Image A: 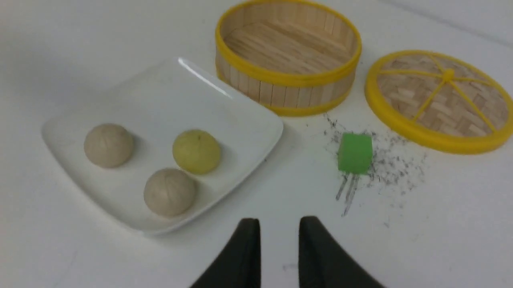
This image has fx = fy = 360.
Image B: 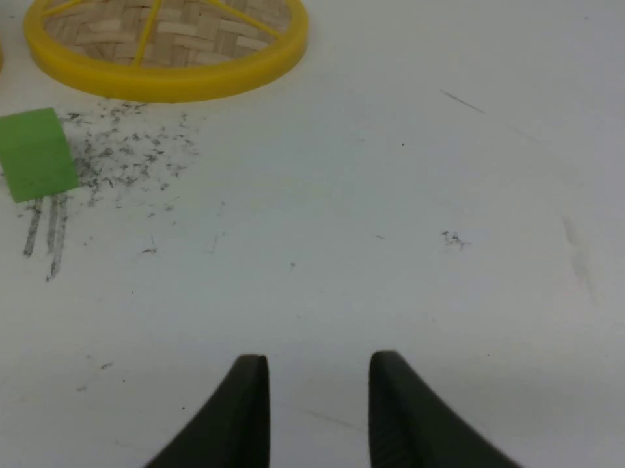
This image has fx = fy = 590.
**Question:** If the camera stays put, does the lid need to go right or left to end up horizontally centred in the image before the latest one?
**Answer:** left

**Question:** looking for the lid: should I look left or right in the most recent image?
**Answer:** left

